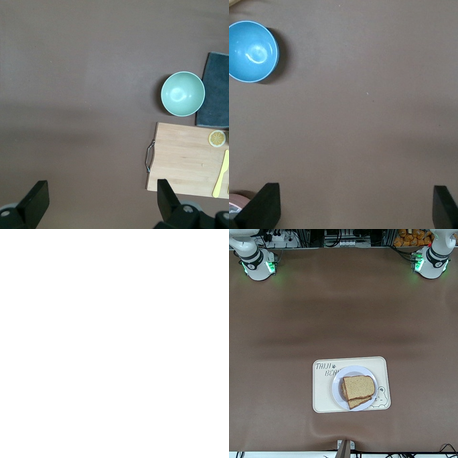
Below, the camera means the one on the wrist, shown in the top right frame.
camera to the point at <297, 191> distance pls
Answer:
around 69.2 cm
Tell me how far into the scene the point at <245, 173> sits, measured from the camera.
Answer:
around 70.2 cm
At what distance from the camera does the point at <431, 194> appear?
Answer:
around 64.8 cm
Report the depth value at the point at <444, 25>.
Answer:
around 57.5 cm
